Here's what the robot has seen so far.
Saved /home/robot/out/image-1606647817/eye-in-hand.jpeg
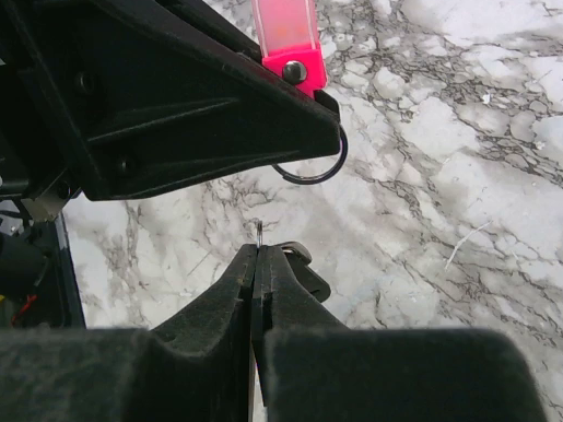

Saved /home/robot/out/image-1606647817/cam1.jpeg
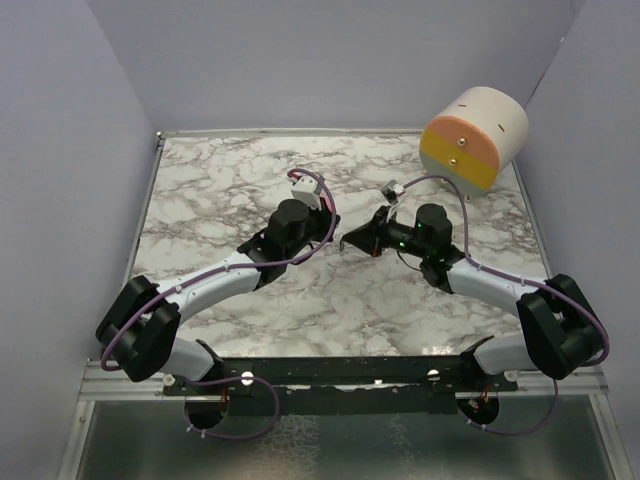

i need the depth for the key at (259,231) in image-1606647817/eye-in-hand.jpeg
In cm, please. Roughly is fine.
Close to 36 centimetres.

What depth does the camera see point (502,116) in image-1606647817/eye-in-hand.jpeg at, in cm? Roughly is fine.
Maybe 30 centimetres.

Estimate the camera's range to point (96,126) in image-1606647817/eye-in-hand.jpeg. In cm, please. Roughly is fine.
The camera is 13 centimetres from point (96,126) in image-1606647817/eye-in-hand.jpeg.

